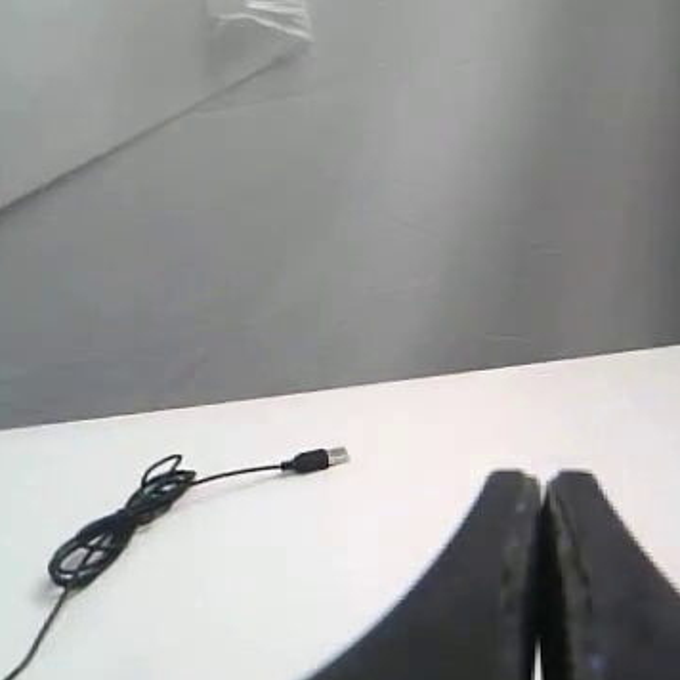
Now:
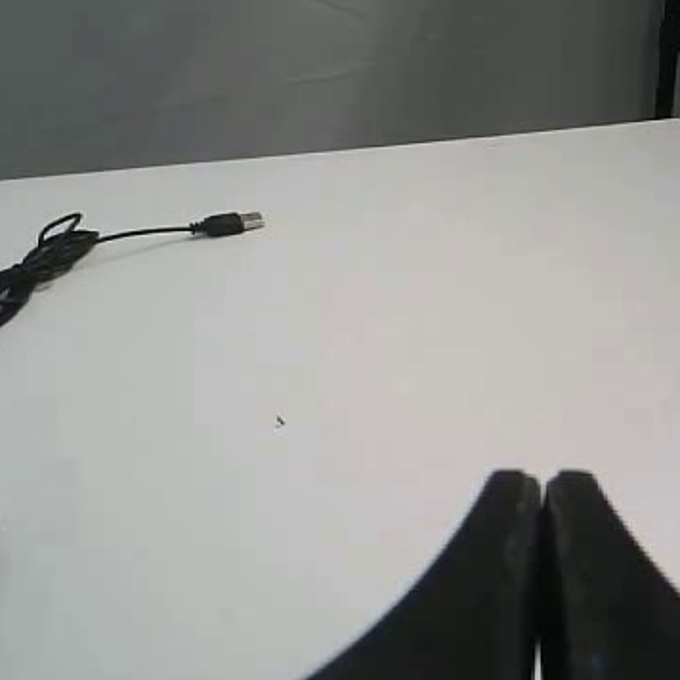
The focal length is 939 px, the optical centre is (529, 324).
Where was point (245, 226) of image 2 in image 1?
[330, 461]
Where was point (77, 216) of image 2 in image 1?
[178, 457]
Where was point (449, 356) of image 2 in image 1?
hidden
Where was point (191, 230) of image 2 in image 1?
[282, 467]
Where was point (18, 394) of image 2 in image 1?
[117, 649]
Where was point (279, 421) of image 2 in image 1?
hidden
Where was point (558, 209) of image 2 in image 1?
[626, 439]
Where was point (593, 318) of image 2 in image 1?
[664, 563]
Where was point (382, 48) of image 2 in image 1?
[456, 261]
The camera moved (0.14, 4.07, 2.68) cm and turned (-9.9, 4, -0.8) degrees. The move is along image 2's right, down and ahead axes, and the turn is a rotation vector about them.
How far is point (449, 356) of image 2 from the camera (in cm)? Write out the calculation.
Same point in image 1: hidden, so can't triangulate
Depth by eye ≈ 43.8 cm
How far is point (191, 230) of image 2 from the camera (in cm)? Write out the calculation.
Same point in image 1: (282, 467)
Lens distortion: small
With the camera's turn undone = (282, 467) rotated by (9.9, -4, 0.8) degrees = (213, 301)
Parallax in y = 301 − 230 = 71 px
Pixels from centre = 301 − 324 = -23 px
Depth = (focal length × move down − pixels from centre × move ahead) ÷ parallax = (939 × 4.07 − (-23) × 2.68) ÷ 71 = (3821.73 − (-61.64)) ÷ 71 = 3883.37 ÷ 71 = 54.7 cm
